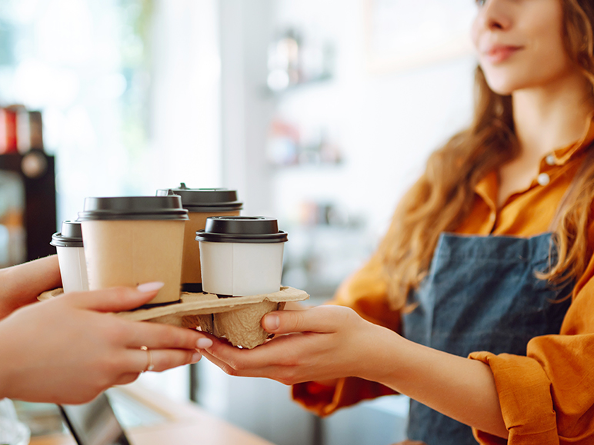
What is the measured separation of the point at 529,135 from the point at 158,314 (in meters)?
0.86

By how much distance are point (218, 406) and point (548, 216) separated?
230 centimetres

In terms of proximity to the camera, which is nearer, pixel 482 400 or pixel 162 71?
pixel 482 400

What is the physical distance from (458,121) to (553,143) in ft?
3.75

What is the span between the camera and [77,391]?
55cm

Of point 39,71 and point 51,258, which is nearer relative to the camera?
point 51,258

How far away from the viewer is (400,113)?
257cm

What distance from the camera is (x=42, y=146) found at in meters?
2.05

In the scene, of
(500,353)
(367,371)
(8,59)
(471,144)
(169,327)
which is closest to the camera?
(169,327)

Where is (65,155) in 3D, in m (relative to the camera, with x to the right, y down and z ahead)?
(-1.40, -0.41, 3.58)

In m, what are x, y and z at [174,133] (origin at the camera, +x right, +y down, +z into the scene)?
(-0.76, -0.55, 3.67)

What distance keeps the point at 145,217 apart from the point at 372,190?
221 centimetres

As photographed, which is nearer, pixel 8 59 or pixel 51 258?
pixel 51 258

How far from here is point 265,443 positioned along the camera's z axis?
1280 millimetres

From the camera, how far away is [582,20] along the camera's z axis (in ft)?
3.25

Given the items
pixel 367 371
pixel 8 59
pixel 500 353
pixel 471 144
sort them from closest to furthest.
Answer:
pixel 367 371 → pixel 500 353 → pixel 471 144 → pixel 8 59

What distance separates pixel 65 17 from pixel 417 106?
2.28m

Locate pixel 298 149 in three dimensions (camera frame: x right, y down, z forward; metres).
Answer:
(0.01, -0.39, 3.14)

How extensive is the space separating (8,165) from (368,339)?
1.60m

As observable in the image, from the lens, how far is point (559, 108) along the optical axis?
3.58ft

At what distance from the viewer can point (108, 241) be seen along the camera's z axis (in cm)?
59

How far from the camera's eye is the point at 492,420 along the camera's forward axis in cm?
82

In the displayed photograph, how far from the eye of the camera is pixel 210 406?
3163mm
